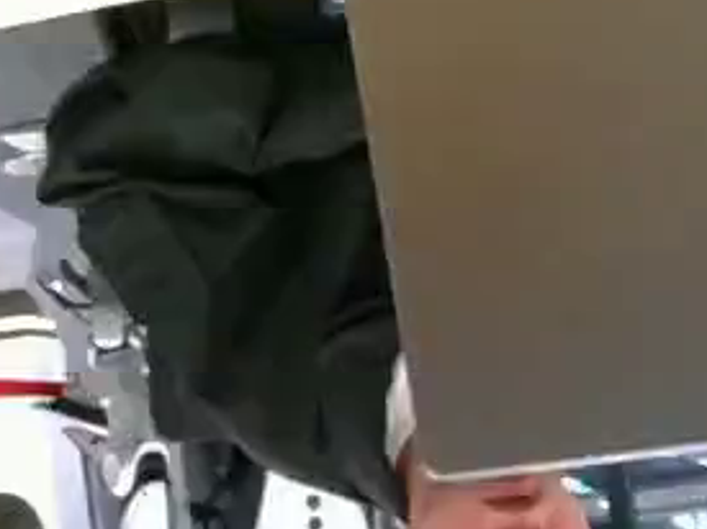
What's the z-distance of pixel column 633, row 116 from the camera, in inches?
about 14 inches
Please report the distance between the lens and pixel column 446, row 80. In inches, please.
about 14 inches
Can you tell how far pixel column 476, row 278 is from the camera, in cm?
about 34 centimeters
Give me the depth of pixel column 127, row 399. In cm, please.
about 204 centimeters
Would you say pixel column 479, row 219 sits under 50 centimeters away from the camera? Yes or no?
yes
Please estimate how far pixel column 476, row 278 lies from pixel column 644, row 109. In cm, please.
about 7 centimeters
